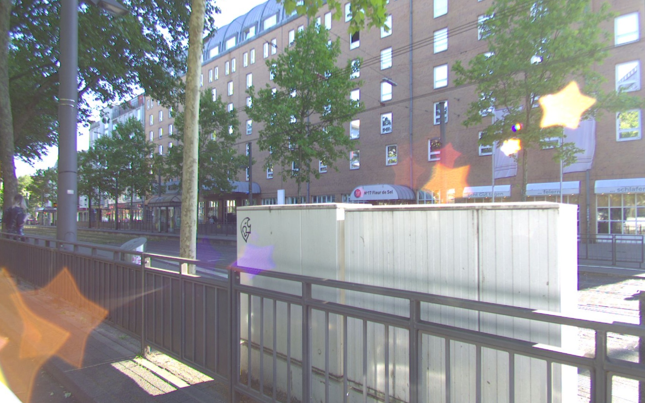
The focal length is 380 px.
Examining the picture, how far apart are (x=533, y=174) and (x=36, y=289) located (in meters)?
27.2

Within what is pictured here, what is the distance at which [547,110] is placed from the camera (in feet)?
40.2

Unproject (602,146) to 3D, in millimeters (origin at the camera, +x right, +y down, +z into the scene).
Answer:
(16695, -3203, 23557)

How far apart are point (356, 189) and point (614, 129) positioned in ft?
55.4

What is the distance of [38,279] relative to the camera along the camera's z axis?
6.13m

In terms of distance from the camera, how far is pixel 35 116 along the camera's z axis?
1904 cm

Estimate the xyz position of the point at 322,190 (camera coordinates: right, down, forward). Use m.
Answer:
(-0.02, -1.08, 37.58)

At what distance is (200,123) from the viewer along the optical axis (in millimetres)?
4325

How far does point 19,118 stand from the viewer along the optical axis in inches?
747

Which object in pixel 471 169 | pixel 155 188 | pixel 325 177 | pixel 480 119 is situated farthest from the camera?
pixel 155 188

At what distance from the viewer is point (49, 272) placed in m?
5.68

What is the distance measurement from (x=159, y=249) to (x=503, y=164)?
1987 centimetres

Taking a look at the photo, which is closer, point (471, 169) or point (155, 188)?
point (471, 169)

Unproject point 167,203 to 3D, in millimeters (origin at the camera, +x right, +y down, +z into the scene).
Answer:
(-12526, 194, 29860)

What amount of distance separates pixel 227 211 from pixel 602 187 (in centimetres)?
3856

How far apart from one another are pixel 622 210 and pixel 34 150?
5027 centimetres

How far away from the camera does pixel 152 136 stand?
62559 mm

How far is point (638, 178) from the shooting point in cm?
2239

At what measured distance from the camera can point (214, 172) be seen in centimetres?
2850

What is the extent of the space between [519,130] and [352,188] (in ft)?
70.2

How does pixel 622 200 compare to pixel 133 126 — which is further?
pixel 133 126

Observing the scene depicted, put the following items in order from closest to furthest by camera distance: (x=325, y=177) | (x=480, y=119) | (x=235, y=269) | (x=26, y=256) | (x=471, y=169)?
1. (x=26, y=256)
2. (x=235, y=269)
3. (x=480, y=119)
4. (x=471, y=169)
5. (x=325, y=177)

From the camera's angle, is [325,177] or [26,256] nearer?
[26,256]
